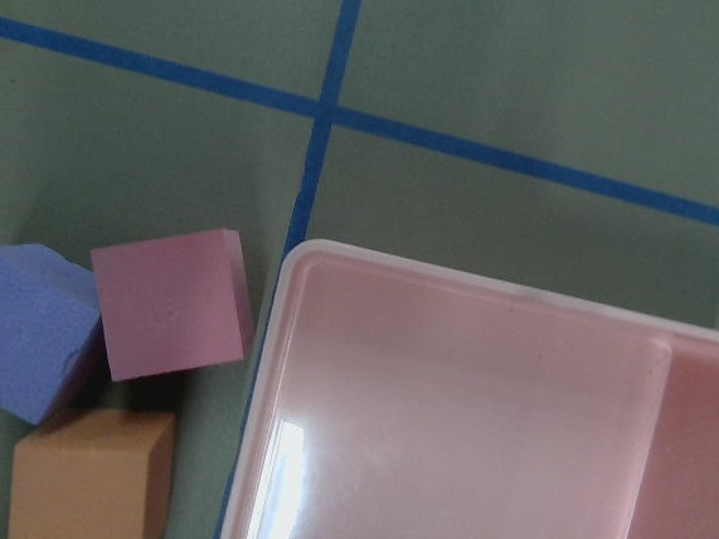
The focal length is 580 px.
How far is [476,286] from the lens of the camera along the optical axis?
23.0 cm

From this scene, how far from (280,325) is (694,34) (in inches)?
11.55

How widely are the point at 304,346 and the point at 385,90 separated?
5.90 inches

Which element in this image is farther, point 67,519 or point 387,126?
point 387,126

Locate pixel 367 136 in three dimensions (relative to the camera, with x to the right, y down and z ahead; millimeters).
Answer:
(4, -74, 322)

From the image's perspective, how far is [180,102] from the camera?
31.1 cm

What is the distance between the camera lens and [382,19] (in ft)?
1.043

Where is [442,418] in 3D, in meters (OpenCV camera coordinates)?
(0.047, 0.085, 0.334)

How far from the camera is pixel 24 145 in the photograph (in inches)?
12.00

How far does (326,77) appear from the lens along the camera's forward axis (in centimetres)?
31.7

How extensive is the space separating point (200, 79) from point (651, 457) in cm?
33.5

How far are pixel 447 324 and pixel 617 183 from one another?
127 millimetres

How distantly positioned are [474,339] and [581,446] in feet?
0.297

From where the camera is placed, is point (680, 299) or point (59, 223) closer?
point (59, 223)

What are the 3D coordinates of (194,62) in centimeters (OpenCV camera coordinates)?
(-8.9, -11.2, 31.0)

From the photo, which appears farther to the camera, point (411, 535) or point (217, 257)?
point (411, 535)

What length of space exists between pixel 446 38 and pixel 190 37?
0.139 metres

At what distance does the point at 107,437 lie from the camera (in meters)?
0.278

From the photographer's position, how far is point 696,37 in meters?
0.335

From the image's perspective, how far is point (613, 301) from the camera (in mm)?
341

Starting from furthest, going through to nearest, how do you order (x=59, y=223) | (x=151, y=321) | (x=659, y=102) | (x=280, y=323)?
(x=659, y=102) > (x=59, y=223) > (x=151, y=321) > (x=280, y=323)

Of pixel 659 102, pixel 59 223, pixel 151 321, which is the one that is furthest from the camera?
pixel 659 102

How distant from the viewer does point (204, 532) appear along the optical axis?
0.327 metres
